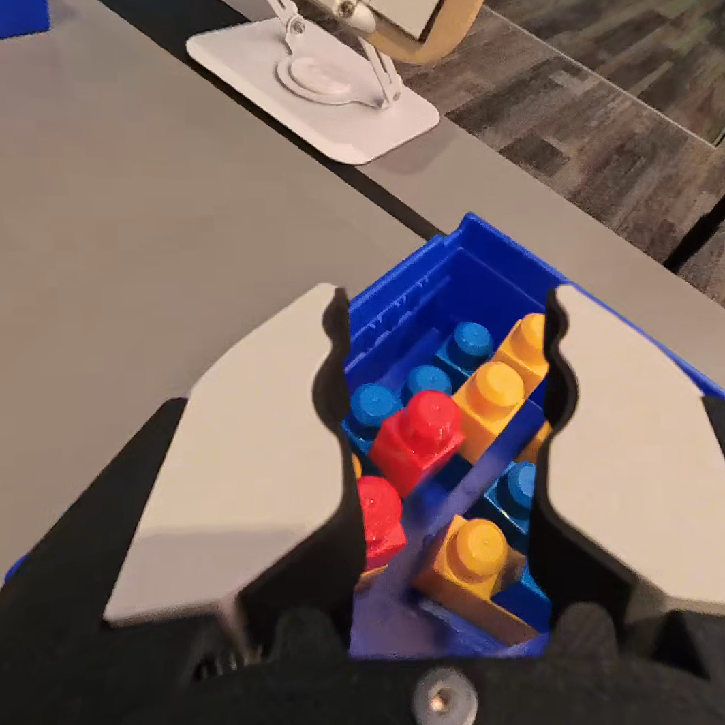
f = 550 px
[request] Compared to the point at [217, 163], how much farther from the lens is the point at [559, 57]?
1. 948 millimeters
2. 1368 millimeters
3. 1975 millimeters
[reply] 3
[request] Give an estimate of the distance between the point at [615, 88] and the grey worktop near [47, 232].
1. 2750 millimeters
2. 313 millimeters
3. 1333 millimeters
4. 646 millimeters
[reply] 1
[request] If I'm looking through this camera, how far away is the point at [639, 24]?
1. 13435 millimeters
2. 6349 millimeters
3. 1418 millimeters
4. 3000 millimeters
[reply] 4
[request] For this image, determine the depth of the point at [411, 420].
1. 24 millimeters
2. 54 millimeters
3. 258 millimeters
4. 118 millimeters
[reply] 3
